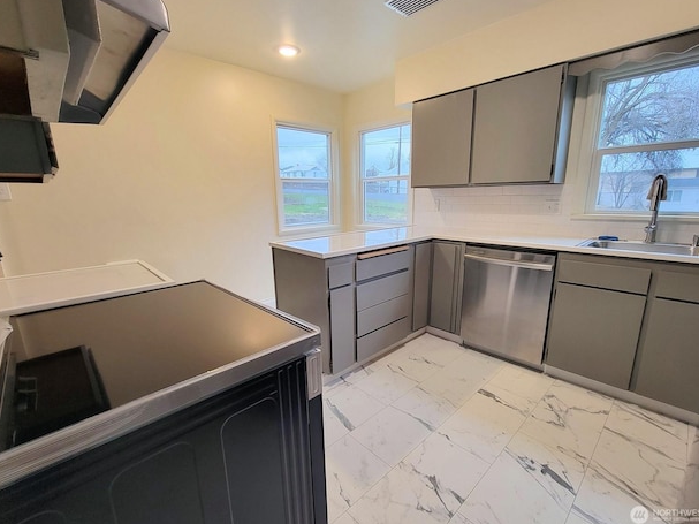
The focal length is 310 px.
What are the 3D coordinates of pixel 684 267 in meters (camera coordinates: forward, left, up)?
(1.66, -1.81, -0.03)

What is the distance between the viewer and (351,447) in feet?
5.47

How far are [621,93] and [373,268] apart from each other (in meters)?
2.21

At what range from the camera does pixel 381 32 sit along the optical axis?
2.53 meters

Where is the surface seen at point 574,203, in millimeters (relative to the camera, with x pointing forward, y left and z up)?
(2461, -1795, 469)

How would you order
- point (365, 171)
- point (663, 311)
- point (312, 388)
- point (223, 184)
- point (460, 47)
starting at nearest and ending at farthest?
point (312, 388)
point (663, 311)
point (460, 47)
point (223, 184)
point (365, 171)

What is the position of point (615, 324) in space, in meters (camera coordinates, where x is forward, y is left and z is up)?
(1.92, -1.66, -0.39)

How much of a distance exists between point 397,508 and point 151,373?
1.22m

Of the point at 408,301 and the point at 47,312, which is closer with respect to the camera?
the point at 47,312

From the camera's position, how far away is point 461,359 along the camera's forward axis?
2.49 metres

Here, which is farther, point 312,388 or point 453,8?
point 453,8

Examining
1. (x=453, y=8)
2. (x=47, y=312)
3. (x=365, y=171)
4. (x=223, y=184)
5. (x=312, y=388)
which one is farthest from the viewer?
(x=365, y=171)

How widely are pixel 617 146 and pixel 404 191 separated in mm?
1955

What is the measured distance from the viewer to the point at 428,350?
8.66 ft

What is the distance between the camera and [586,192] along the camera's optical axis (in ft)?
7.97

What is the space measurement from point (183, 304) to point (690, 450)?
2.52m

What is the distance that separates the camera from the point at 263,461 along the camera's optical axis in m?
0.78

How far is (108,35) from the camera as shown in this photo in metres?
0.61

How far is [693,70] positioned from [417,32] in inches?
73.6

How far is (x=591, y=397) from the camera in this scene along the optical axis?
2004 mm

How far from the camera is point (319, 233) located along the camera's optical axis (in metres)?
4.13

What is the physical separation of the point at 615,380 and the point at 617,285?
0.62 m
